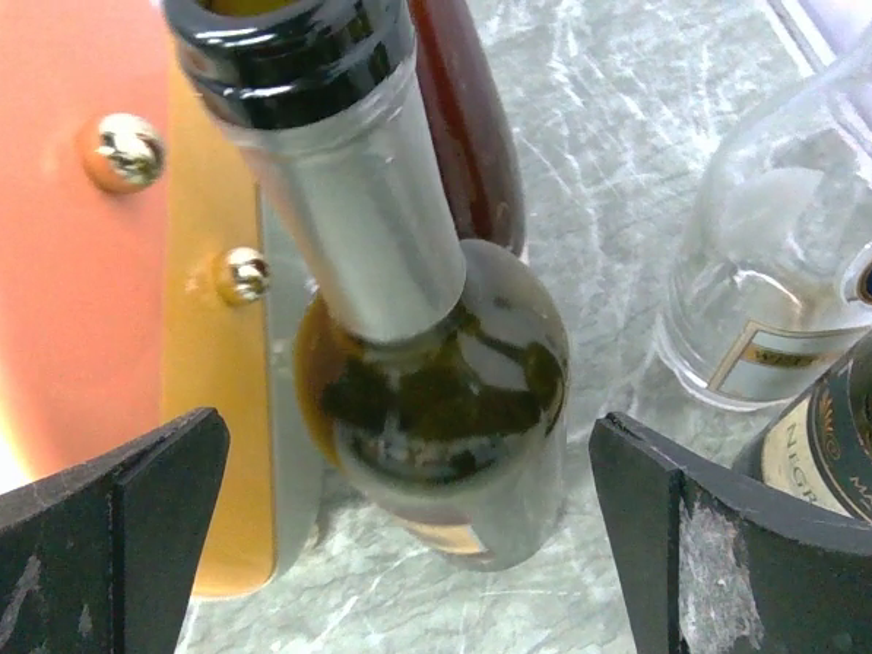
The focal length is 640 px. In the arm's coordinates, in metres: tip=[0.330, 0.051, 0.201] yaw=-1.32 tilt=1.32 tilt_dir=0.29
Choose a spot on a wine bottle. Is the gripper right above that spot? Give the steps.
Wine bottle: at (431, 336)
Spot straight below the gripper: (407, 426)
Offset right in the image ≈ 0.009 m
Offset up in the image ≈ 0.012 m
Image right, in the arm's axes = (cos(yaw), sin(yaw)) = (cos(-1.32), sin(-1.32)) = (0.248, -0.969)
Image up, in the arm's axes = (-sin(yaw), cos(yaw)) = (0.969, 0.248)
Move = offset right * image right + offset up * image up = 0.009 * (0.248, -0.969) + 0.012 * (0.969, 0.248) = (0.014, -0.006) m
Target = tip + move = (0.330, 0.051) + (0.014, -0.006) = (0.344, 0.045) m
Distance to move = sqrt(0.014^2 + (-0.006)^2) = 0.015 m
Lined up (within 0.02 m)? 0.015 < 0.02, so yes
